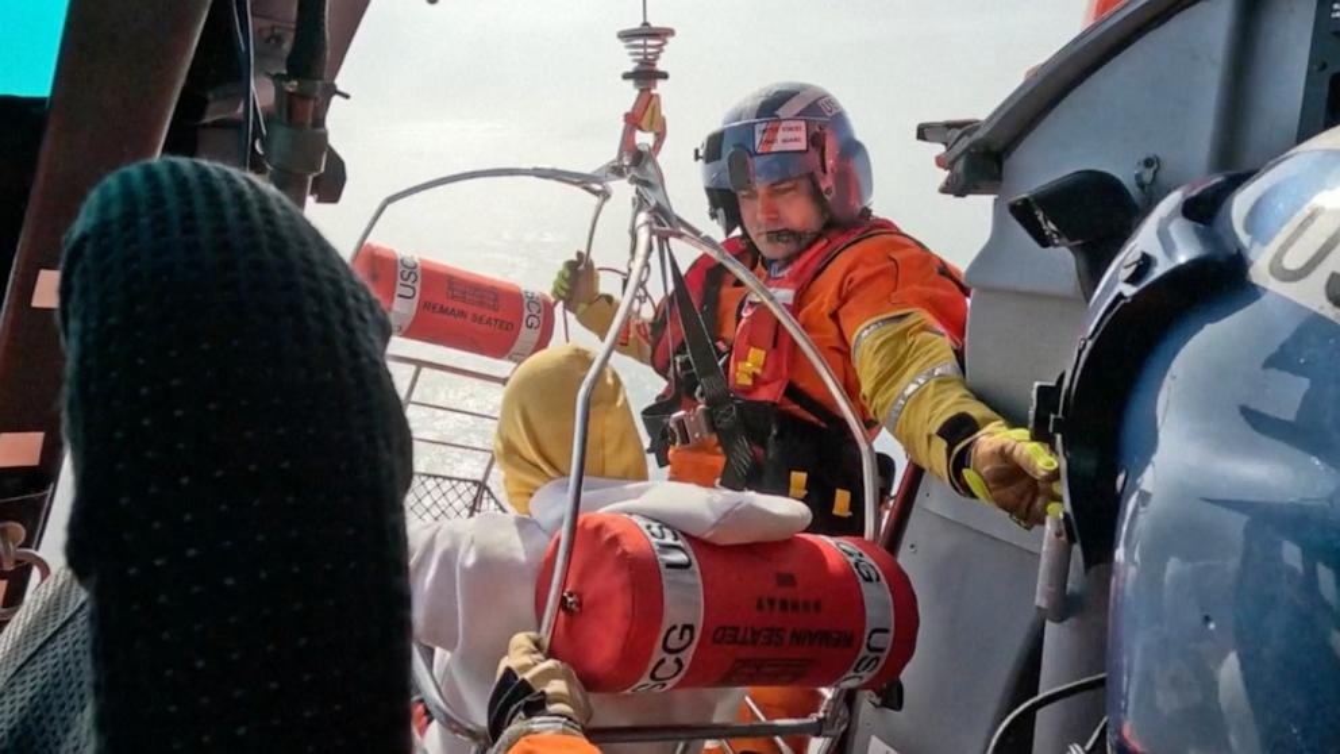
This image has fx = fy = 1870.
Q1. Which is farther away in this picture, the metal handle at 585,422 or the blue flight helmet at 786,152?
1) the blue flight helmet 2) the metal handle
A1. 1

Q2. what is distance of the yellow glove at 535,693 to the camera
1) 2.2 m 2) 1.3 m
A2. 1

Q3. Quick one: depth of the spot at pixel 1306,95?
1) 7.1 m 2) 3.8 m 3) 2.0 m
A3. 3

